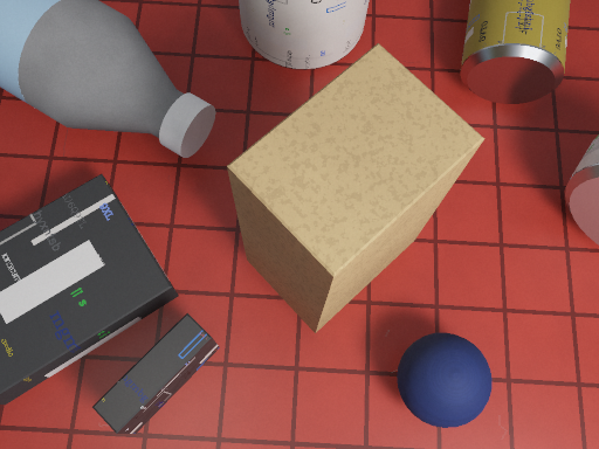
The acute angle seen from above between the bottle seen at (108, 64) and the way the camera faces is 62 degrees.
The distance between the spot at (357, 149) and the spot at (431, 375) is 5 in.
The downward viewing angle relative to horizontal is 72 degrees.
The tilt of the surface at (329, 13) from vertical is 0 degrees.
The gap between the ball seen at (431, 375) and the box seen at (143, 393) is 3 in.
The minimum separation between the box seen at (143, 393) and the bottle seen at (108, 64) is 3 in.
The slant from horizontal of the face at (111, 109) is 59 degrees.
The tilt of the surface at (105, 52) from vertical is 65 degrees.
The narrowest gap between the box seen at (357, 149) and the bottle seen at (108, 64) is 2 in.
